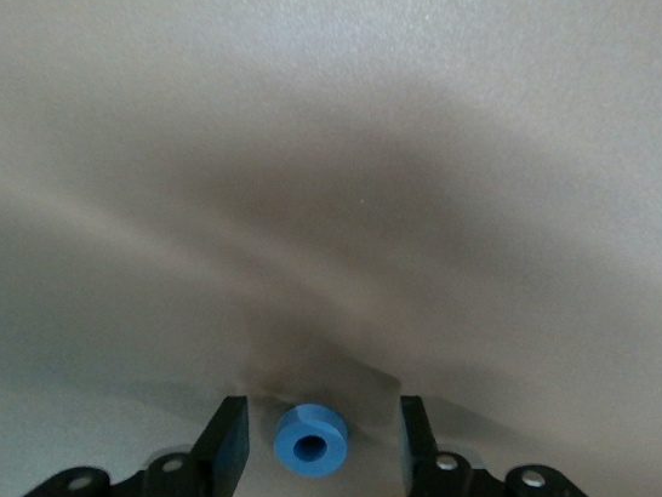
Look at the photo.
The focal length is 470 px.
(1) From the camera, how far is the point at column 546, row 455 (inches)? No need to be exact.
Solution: 7 in
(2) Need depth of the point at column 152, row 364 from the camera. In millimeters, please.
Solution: 160 mm
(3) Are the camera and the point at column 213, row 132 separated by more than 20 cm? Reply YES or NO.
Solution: NO
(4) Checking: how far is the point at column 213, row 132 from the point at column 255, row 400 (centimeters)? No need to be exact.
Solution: 9 cm
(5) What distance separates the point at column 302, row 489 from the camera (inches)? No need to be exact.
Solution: 7 in
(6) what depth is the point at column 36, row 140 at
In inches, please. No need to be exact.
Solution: 5 in
